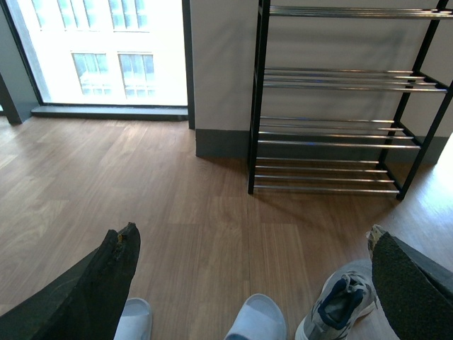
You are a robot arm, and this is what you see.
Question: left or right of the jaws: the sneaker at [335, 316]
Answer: right

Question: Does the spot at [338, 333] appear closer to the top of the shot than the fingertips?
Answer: no

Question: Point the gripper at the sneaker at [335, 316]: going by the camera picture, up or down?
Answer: down

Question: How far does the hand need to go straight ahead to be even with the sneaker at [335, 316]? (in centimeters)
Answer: 19.7 cm

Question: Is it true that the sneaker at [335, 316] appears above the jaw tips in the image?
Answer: no

